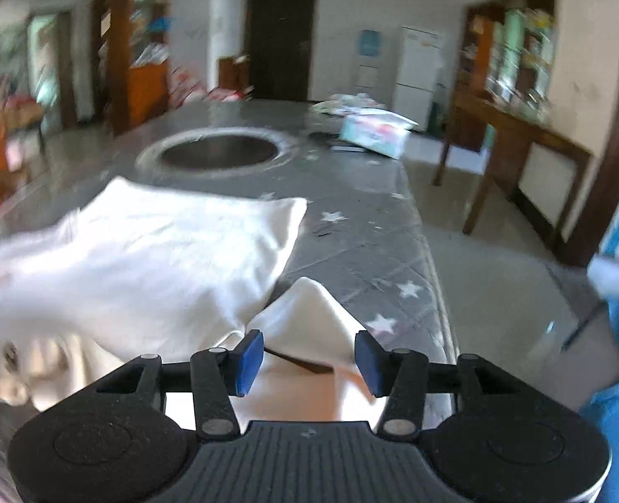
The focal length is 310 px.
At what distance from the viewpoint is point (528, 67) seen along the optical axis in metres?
1.908

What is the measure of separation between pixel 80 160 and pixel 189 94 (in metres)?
1.466

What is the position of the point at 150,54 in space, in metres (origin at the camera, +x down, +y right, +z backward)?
(-2.352, -1.874, -2.745)

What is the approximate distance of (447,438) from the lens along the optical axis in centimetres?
4.8

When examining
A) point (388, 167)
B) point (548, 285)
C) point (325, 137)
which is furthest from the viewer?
point (548, 285)

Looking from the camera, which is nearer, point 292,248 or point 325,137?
point 292,248

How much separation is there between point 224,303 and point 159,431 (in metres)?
0.186

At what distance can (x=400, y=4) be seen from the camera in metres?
3.013

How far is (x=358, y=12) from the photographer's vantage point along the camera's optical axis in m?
3.205

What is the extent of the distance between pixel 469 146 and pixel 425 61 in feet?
3.996

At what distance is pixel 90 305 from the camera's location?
213 millimetres

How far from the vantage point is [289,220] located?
1.062 ft

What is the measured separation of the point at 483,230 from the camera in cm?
177.5

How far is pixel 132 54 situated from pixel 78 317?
3.696 meters

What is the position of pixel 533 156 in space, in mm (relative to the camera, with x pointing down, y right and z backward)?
(-773, 1779, -1895)

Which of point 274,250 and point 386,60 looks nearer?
point 274,250

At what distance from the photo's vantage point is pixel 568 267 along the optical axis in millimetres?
1525

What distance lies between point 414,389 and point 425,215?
191.9 centimetres

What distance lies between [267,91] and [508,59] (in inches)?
133.08

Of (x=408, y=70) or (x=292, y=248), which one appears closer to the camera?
(x=292, y=248)

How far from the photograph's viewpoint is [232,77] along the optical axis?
3523mm

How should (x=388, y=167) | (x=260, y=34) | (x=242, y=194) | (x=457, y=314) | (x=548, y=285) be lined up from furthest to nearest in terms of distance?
(x=260, y=34)
(x=548, y=285)
(x=457, y=314)
(x=388, y=167)
(x=242, y=194)

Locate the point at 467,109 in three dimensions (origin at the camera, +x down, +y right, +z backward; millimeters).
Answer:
(-936, 1032, -1679)
